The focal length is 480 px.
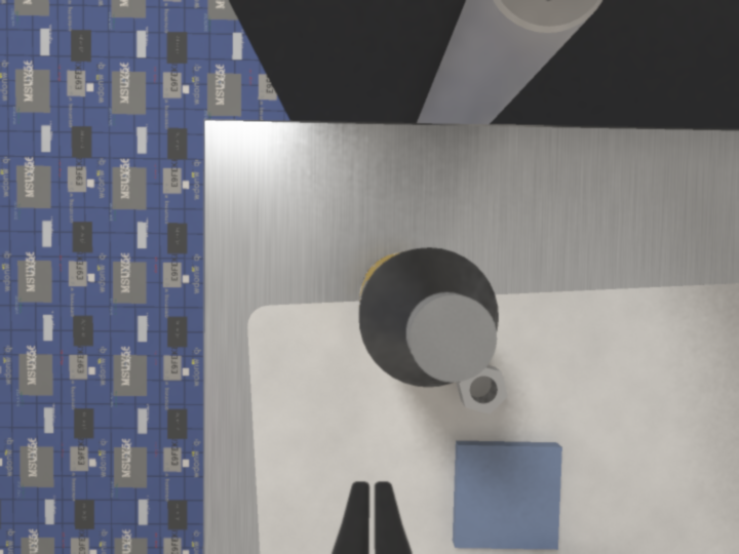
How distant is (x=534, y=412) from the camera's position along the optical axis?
36.5 centimetres

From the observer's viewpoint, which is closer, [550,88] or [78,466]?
[550,88]

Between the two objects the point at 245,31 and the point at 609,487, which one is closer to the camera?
the point at 609,487

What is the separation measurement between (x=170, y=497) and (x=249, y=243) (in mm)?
938

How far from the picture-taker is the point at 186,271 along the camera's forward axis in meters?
1.043

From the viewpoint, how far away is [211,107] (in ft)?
3.384

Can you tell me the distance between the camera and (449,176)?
35.8 centimetres

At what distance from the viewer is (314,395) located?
0.362 metres

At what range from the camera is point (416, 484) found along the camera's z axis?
1.200 ft

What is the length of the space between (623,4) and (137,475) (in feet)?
3.910

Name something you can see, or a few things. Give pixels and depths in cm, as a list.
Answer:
- tile [507,495]: 35.8 cm
- nut [489,397]: 35.5 cm
- bottle [435,324]: 16.3 cm

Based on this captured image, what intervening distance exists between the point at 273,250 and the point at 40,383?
38.52 inches

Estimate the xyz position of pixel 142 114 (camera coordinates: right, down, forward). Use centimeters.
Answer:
(-49.0, -35.1, 102.9)

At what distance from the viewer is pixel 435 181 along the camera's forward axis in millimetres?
358

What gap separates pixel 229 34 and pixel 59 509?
1106 mm

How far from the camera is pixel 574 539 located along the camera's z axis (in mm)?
369

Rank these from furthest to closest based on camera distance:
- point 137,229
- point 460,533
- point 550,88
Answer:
point 137,229 > point 550,88 > point 460,533

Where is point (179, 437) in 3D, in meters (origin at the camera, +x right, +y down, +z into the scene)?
(-0.421, 0.355, 1.055)
